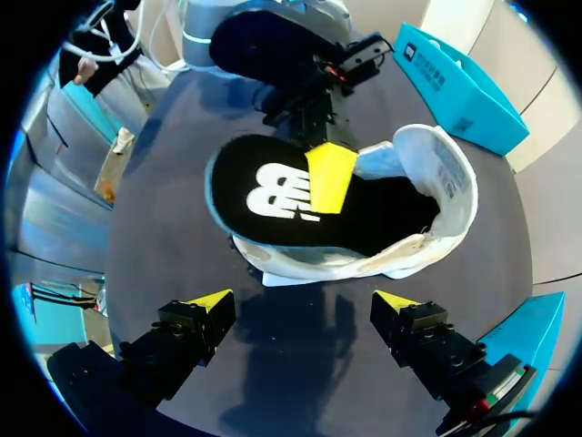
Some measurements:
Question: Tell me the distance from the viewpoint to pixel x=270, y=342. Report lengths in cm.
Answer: 18.6

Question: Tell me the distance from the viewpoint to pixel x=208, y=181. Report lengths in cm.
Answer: 7.6

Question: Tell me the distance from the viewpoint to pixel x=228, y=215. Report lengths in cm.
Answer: 8.0

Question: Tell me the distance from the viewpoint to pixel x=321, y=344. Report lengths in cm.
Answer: 18.7

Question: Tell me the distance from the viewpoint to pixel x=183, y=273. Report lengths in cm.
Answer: 20.2

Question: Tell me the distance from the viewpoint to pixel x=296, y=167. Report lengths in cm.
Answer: 10.1

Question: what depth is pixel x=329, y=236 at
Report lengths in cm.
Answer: 11.7

